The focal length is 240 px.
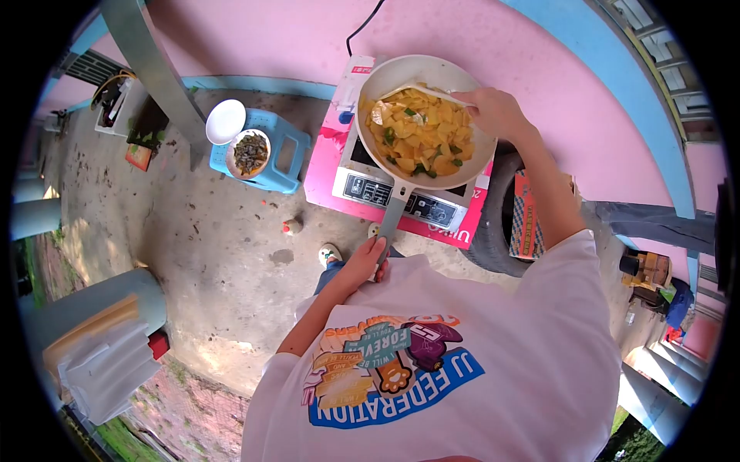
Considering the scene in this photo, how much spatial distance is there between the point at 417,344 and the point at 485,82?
35.14 inches

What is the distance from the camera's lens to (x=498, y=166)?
0.897m

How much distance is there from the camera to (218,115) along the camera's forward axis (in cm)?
75.2

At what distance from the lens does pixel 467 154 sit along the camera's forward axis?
528mm

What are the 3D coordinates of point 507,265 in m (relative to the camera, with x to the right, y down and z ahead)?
(0.646, 0.133, 1.003)

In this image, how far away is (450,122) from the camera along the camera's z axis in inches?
19.84

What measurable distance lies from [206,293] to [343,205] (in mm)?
1500

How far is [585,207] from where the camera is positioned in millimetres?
1588

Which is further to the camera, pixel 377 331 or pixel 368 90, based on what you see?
pixel 368 90

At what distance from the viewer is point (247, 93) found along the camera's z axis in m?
1.223

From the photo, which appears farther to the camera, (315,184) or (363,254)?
(315,184)

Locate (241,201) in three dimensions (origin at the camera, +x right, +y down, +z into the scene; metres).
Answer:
(-0.836, -0.235, 1.340)

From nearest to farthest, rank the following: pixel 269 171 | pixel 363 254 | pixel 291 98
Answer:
pixel 363 254, pixel 269 171, pixel 291 98

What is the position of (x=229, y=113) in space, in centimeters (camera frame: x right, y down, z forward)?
(-58.6, -51.1, 74.8)

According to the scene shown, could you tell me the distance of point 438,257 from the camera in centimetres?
143.0

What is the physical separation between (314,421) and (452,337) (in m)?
0.179

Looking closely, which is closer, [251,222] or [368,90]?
[368,90]

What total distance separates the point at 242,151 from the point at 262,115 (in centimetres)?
16.8

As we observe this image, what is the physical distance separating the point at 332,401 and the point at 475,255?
1197 millimetres

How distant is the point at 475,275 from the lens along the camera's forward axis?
4.853 ft

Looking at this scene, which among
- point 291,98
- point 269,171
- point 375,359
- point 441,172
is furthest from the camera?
point 291,98

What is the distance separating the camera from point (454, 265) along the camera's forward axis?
4.799 ft

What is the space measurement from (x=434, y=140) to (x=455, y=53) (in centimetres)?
44.5
